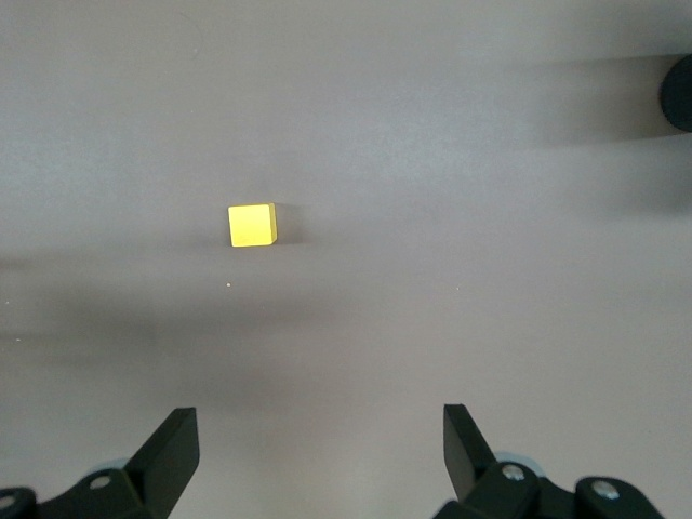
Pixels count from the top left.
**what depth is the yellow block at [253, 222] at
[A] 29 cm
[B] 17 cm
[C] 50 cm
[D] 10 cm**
[C] 50 cm

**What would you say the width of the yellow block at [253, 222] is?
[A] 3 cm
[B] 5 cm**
[B] 5 cm

